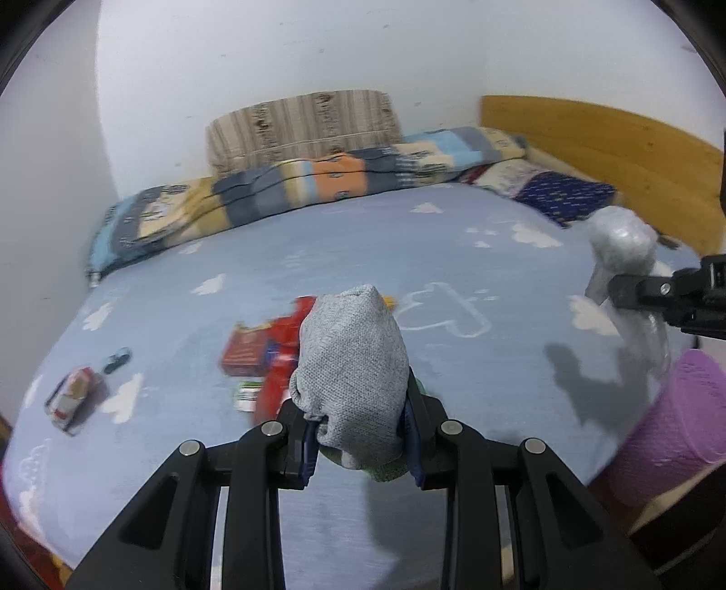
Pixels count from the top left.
Please give distance of the surface at 490,361 from the surface at 257,86.
=> 127.0 cm
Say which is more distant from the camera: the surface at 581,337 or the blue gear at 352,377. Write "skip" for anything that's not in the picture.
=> skip
Looking at this photo, is the bed at 453,236 or the surface at 433,421 farther from where the picture was taken? Write "skip" for anything that's not in the picture.
=> the bed at 453,236
Give a pixel on the folded patchwork blanket, and its distance along the optical axis in cm. Write "skip" for anything that's not in the picture.
=> 272,191, 79.7 cm
